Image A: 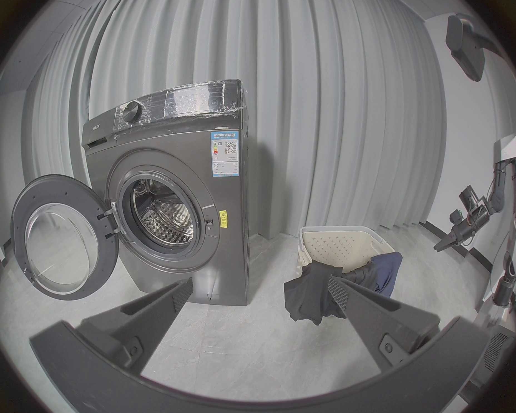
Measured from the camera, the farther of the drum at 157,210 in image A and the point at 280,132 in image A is the point at 280,132 in image A.
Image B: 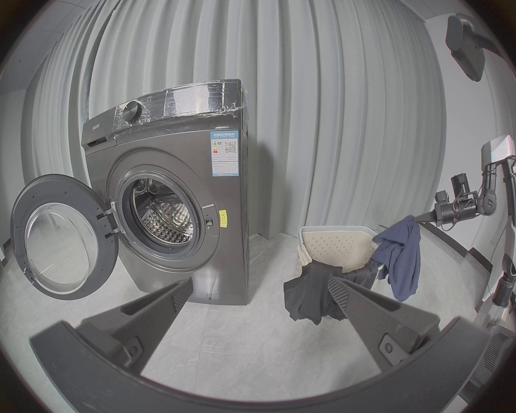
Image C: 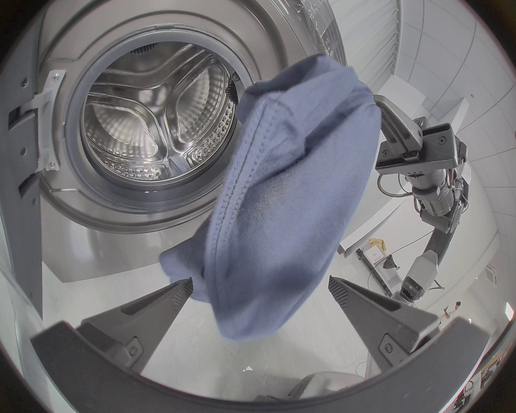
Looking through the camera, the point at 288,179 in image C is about 7.3 centimeters away.
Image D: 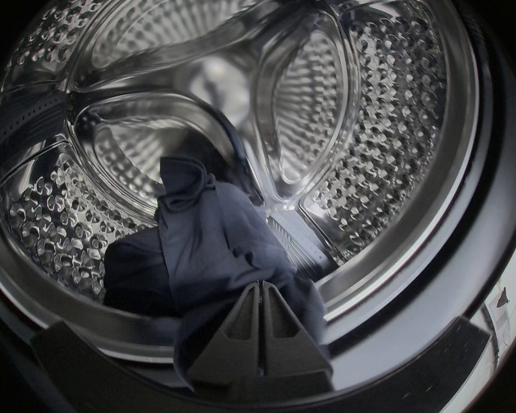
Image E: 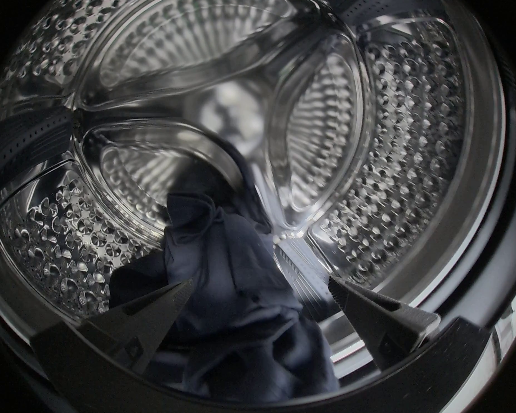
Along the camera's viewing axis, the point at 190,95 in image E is 13.4 centimeters out.
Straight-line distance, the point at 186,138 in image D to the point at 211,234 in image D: 14.4 centimeters.
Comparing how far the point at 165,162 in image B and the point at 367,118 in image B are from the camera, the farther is the point at 367,118 in image B.
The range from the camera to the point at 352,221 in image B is 111.0 centimeters.
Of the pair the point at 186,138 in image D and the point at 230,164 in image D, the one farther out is the point at 230,164 in image D.
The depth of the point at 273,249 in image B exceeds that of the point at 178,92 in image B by 73.5 centimeters.
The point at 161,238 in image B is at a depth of 53.9 centimeters.
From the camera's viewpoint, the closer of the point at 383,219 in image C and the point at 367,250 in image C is the point at 383,219 in image C.
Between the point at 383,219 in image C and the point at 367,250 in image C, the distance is 100.8 centimeters.
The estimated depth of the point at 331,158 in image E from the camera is 24.7 centimeters.
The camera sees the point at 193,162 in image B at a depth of 33.8 centimeters.
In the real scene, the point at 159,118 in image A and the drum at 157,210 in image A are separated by 57.8 centimeters, point to point.
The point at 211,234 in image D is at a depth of 13.6 centimeters.
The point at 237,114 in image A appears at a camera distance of 29.1 centimeters.
